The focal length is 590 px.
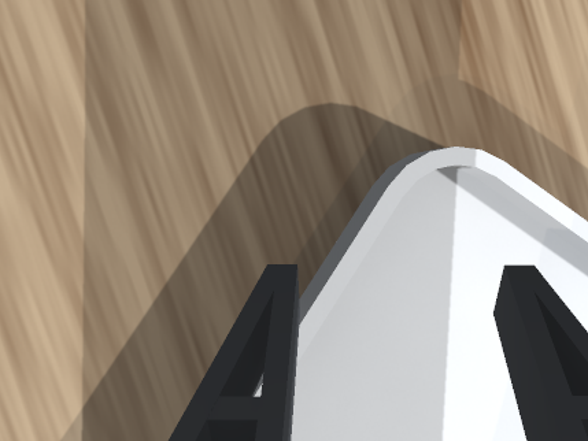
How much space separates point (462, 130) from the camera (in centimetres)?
16.1

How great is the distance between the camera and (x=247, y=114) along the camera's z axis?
0.504ft

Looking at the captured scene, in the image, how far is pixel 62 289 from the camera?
152mm

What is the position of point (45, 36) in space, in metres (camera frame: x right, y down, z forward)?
(-0.060, -0.045, 0.147)

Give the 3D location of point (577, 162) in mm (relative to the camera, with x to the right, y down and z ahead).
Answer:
(83, -17, 166)

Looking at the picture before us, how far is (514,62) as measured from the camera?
0.16 meters

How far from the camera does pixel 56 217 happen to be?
5.92 inches

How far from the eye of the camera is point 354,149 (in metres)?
0.16

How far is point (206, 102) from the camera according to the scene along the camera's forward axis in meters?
0.15

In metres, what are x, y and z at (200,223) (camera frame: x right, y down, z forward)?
(-0.024, 0.001, 0.154)

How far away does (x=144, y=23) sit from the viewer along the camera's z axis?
0.15m

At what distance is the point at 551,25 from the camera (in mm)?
162
